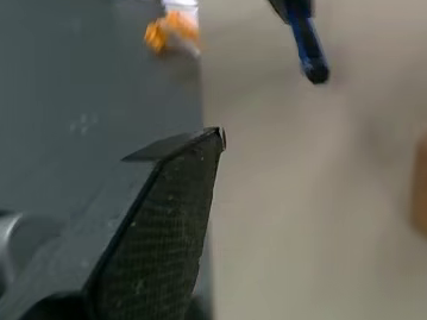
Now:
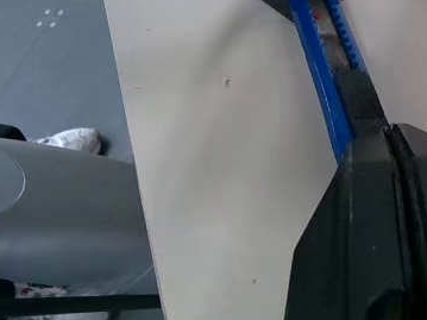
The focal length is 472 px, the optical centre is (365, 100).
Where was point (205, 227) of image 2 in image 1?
[246, 274]
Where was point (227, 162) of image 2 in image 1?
[266, 242]
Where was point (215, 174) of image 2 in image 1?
[258, 247]
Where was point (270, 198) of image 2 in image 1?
[286, 265]
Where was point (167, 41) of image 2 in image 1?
[243, 168]
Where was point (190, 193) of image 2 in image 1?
[242, 255]
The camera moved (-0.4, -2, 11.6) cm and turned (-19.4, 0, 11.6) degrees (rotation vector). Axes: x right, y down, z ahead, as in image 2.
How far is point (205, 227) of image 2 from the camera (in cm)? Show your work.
Match in image 1: (246, 274)
Lens distortion: small
With the camera's turn undone = (246, 274) rotated by (19.4, 0, -11.6) degrees = (273, 126)
Parallax in y = 126 - 227 = -101 px
Pixels from centre = 126 - 100 = 26 px
Depth = (focal length × move down - pixels from centre × move ahead) / parallax = (472 × (-2) - 26 × 11.6) / (-101) = (-944 - 301.6) / (-101) = -1245.6 / (-101) = 12.3 cm
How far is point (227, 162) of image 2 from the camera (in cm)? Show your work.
Match in image 1: (266, 242)
Lens distortion: small
With the camera's turn undone = (266, 242) rotated by (19.4, 0, -11.6) degrees = (284, 95)
Parallax in y = 95 - 162 = -67 px
Pixels from centre = 95 - 100 = -5 px
Depth = (focal length × move down - pixels from centre × move ahead) / parallax = (472 × (-2) - (-5) × 11.6) / (-67) = (-944 - (-58)) / (-67) = -886 / (-67) = 13.2 cm
